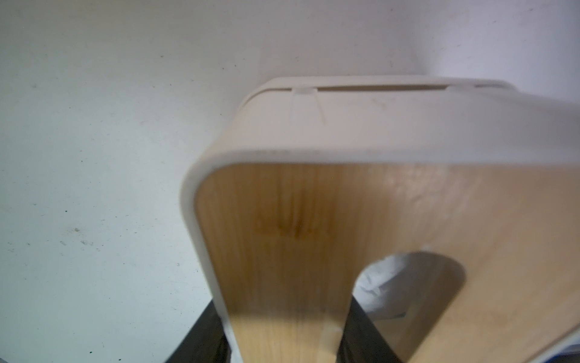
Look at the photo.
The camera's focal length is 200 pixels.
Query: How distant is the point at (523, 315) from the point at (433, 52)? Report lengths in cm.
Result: A straight line from the point at (433, 52) to the point at (523, 315) would be 12.9cm long.
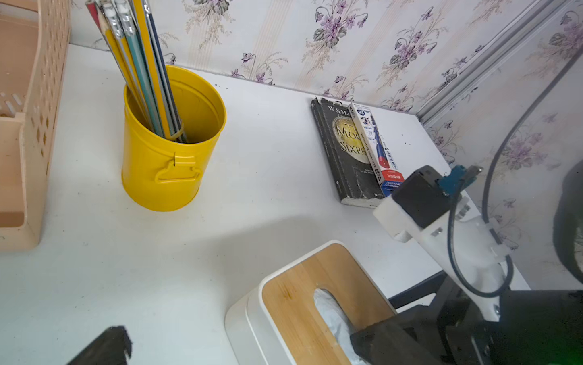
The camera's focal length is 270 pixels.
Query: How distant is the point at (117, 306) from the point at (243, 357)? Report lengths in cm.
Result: A straight line from the point at (243, 357) to the point at (117, 306) would be 12.3cm long.
